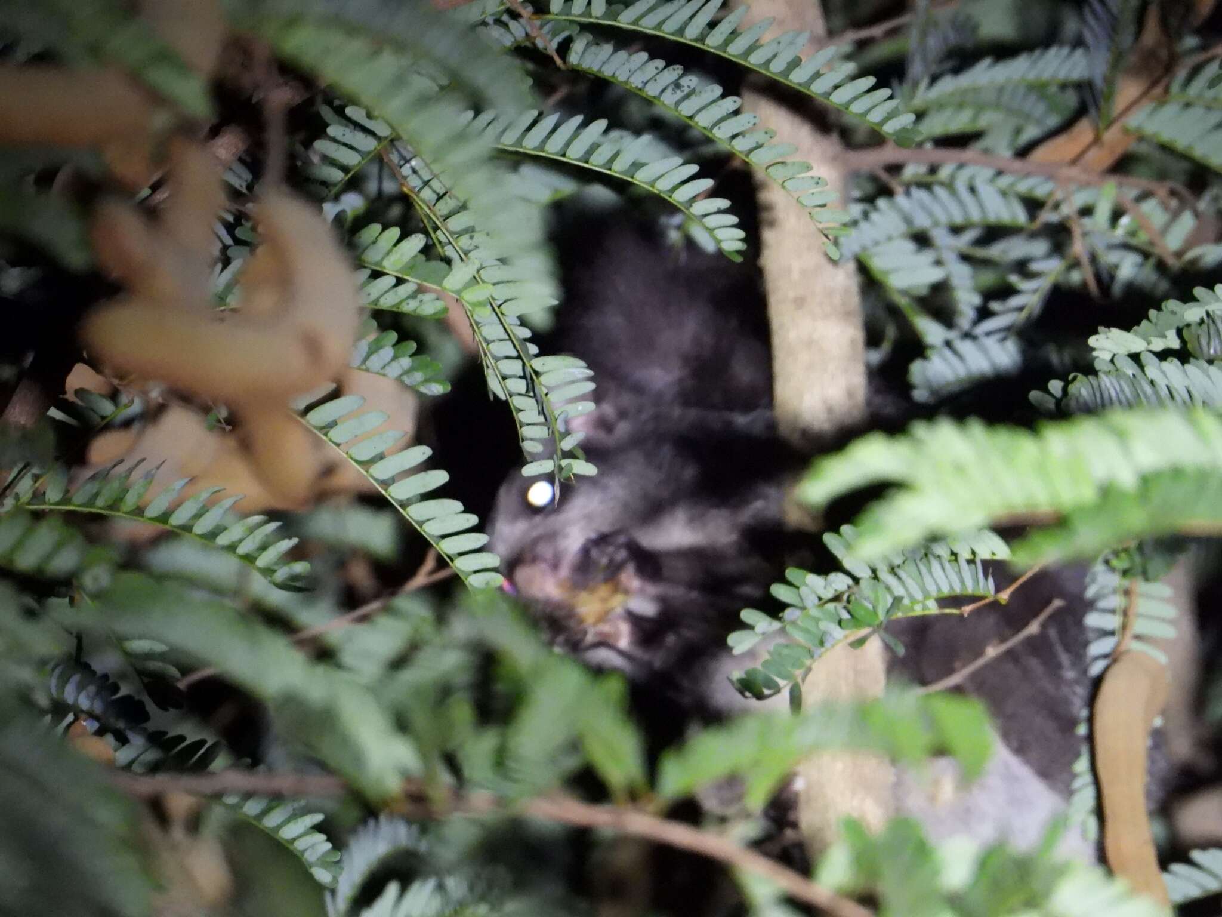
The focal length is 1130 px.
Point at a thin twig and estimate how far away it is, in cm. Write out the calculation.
Location: (352, 617)
Endpoints: (181, 688), (452, 568)
Apparent size = √((452 - 181)² + (688 - 568)²) = 296 px
Physical size ≈ 9.7 cm
Distance = focal length · physical size / apparent size = 1130 · 9.7 / 296 = 37.0 cm
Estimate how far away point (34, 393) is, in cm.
29.1
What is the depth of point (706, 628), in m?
0.510
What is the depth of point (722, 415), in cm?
55.1
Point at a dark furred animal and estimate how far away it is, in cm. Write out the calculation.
Location: (726, 521)
Endpoints: (550, 345), (1054, 809)
Apparent size = √((1054 - 550)² + (809 - 345)²) = 685 px
Physical size ≈ 31.8 cm
Distance = focal length · physical size / apparent size = 1130 · 31.8 / 685 = 52.5 cm
